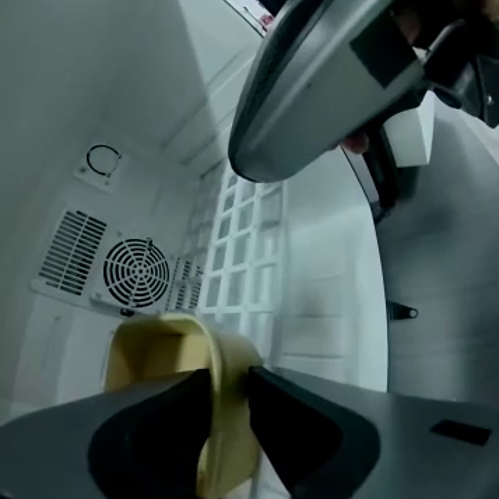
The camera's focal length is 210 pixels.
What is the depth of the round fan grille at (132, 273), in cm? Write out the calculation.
True size ≈ 7.8 cm
Edges: (103, 275), (169, 271)
Apparent size = sqrt((169 - 103)^2 + (275 - 271)^2) = 66 px
Distance = focal length * true size / apparent size = 210 * 7.8 / 66 = 24.8 cm
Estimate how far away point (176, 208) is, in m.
0.289
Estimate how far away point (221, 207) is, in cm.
23.6
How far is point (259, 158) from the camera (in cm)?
7.3
